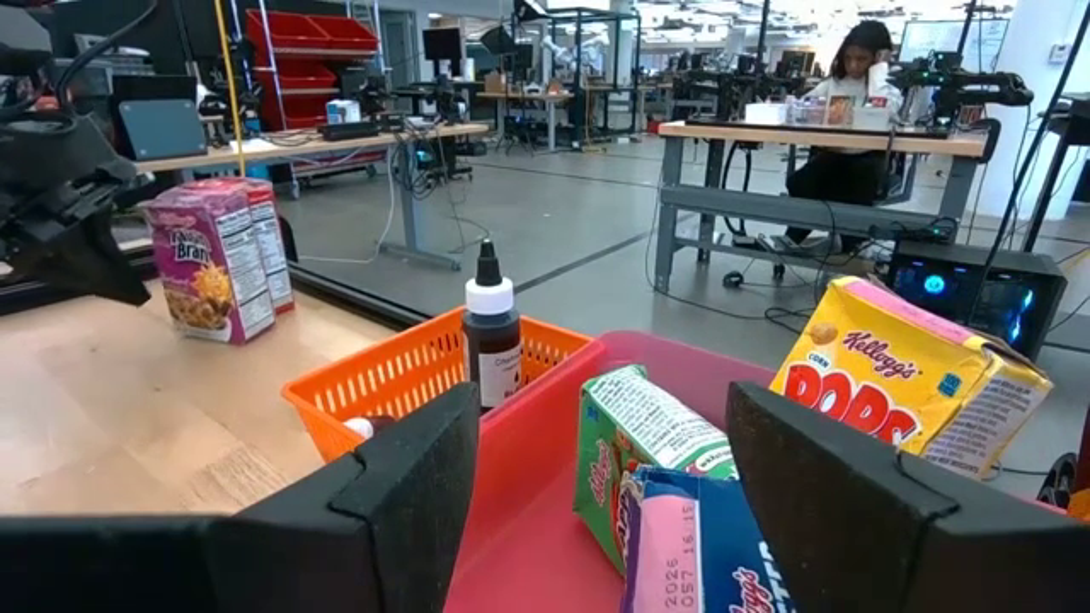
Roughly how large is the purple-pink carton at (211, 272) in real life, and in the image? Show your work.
True size ≈ 12.3 cm
Endpoints: (192, 192), (228, 341)
Size in pixels = √((228 − 192)² + (341 − 192)²) = 153 px
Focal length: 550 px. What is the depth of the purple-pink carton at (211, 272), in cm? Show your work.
Depth = focal length × true size / size in pixels = 550 × 12.3 / 153 = 44.2 cm
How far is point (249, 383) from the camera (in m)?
0.404
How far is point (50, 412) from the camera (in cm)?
36.9
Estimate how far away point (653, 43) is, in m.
5.498
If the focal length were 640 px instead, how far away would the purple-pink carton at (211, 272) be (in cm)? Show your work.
Depth = focal length × true size / size in pixels = 640 × 12.3 / 153 = 51.5 cm
